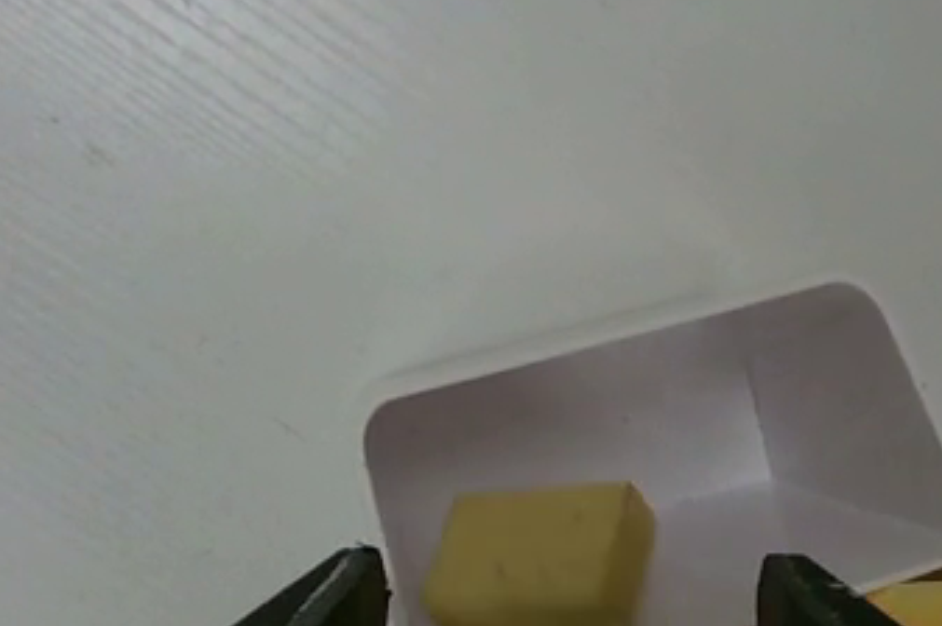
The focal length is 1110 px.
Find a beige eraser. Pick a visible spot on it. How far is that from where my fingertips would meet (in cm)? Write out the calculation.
Where the fingertips would meet: pixel (566, 574), depth ≈ 14.9 cm
Beige eraser: pixel (535, 563), depth ≈ 17.2 cm
Forward = object depth − fingertip depth = 17.2 − 14.9 = 2.3 cm
Right of the fingertips ≈ -0.5 cm
Down from the fingertips ≈ 0.1 cm
Distance = √(forward² + right² + down²) = √(2.3² + (-0.5)² + 0.1²) = 2.4 cm
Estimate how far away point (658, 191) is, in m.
0.25
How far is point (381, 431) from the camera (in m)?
0.18
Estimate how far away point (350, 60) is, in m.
0.24
